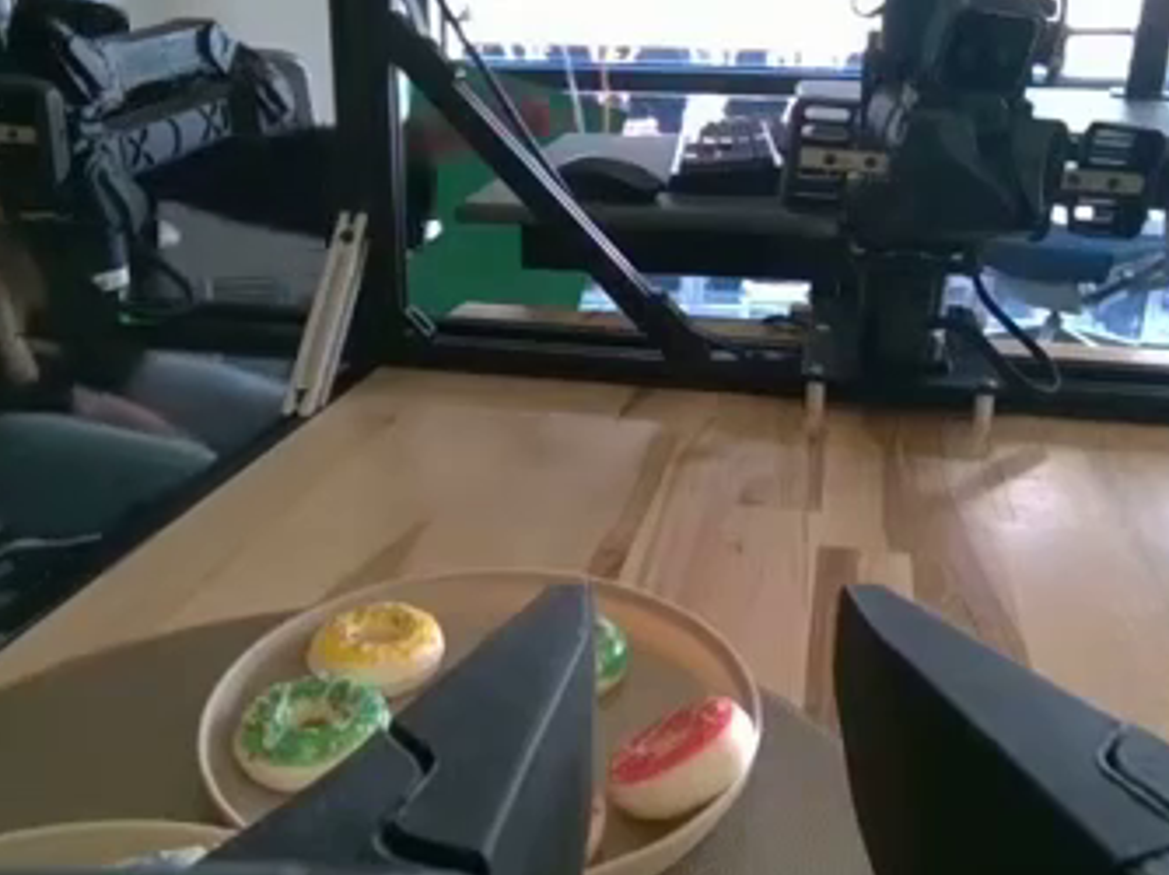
Input: What is the longest dimension of the pink-iced donut located at [680, 764] (mm)? A rough figure will do.
Output: 48
Input: Tell me the distance between the pink-iced donut located at [680, 764] and the green donut located at [313, 715]. (Unit: mm) A rough figure will do.
Output: 124
